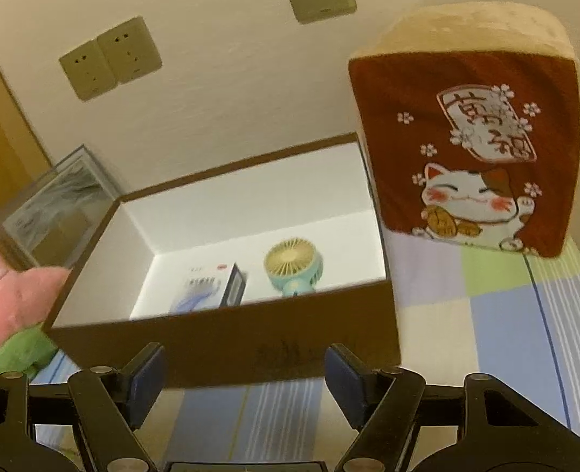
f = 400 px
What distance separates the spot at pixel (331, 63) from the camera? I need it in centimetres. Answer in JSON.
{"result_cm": 53.9}
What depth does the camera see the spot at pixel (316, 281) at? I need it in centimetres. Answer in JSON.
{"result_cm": 46.3}
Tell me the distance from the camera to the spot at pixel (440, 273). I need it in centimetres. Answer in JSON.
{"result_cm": 42.3}
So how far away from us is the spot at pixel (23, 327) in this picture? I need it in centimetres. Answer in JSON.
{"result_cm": 42.6}
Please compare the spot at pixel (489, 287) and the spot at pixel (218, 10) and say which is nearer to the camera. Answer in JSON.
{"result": "spot at pixel (489, 287)"}
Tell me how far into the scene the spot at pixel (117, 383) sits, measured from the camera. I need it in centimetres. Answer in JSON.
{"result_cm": 9.0}
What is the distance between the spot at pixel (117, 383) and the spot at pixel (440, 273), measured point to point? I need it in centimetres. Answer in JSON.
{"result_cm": 39.4}
